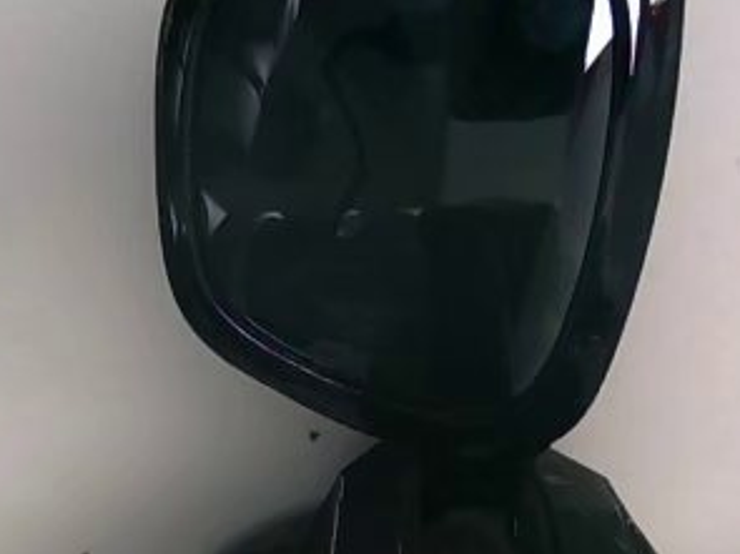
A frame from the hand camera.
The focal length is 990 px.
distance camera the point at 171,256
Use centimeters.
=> 11.0 centimeters
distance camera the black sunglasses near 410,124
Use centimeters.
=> 10.5 centimeters
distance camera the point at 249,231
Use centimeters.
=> 10.8 centimeters
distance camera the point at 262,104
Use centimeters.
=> 10.5 centimeters
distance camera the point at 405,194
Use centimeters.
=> 10.6 centimeters
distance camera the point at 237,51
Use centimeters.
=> 10.4 centimeters
